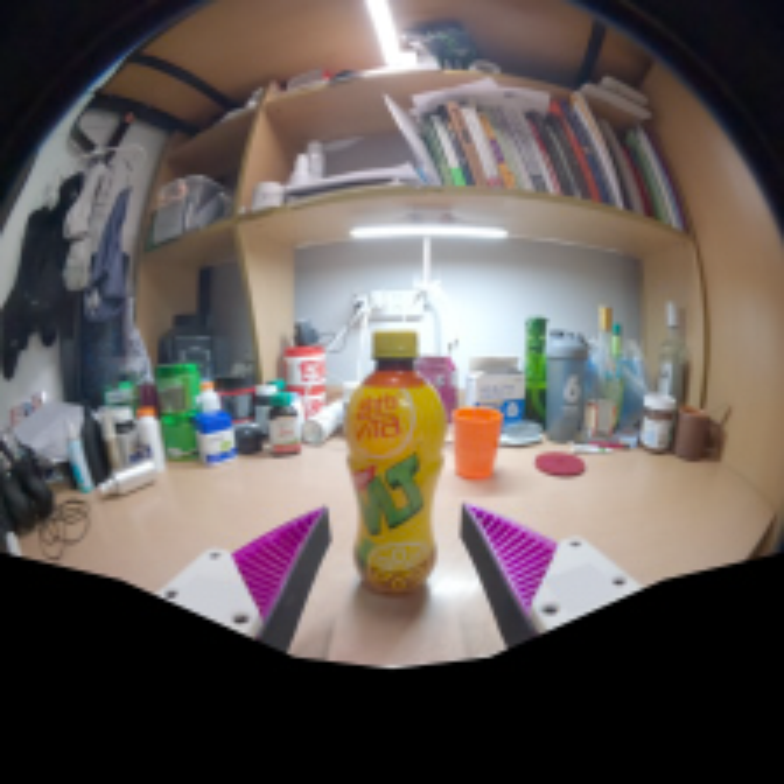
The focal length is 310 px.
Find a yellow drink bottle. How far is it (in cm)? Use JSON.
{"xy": [397, 467], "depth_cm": 18.3}
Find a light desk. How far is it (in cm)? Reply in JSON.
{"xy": [211, 533], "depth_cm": 27.3}
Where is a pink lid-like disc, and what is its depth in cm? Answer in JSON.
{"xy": [558, 463], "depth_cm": 44.5}
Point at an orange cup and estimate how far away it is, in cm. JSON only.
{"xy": [477, 442], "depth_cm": 41.7}
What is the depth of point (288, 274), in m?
0.735
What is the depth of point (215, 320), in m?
0.937
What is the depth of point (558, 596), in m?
0.061
